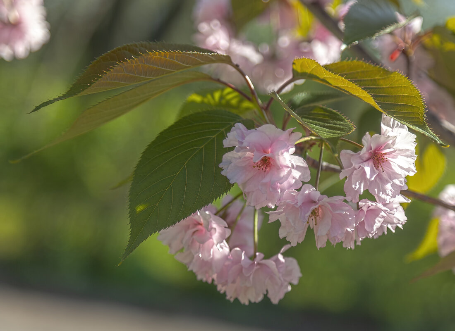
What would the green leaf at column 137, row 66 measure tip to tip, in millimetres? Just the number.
98

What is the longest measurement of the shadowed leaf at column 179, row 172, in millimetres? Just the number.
89

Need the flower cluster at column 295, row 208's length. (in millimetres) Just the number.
126

